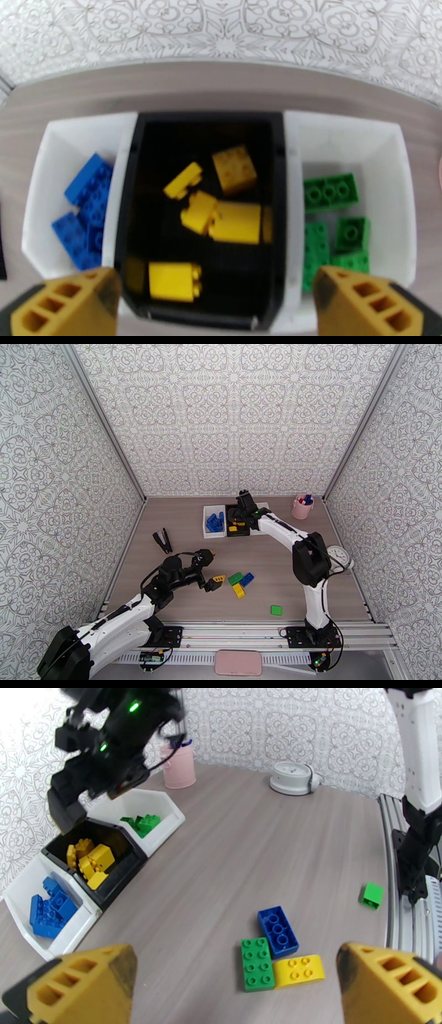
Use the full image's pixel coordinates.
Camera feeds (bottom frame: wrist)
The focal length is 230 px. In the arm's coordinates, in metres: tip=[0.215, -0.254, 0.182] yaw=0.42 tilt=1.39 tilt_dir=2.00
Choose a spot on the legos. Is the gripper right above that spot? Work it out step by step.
Legos: pixel (278, 931)
Going straight down, the gripper lands at: (240, 1019)
Error right in the image: about 0.050 m
Error up in the image: about 0.109 m
Image right, in the arm's axes = (cos(yaw), sin(yaw)) = (cos(0.42), sin(0.42)) = (0.913, 0.408)
Image up, in the arm's axes = (-sin(yaw), cos(yaw)) = (-0.408, 0.913)
Move = error right * image right + error up * image up = 0.050 * (0.913, 0.408) + 0.109 * (-0.408, 0.913) = (0.001, 0.120) m
New position = tip + move = (0.215, -0.254) + (0.001, 0.120) = (0.216, -0.134) m
Length of the move = sqrt(0.001^2 + 0.120^2) = 0.120 m
Lined up (within 0.02 m)? 0.120 >= 0.02, so no
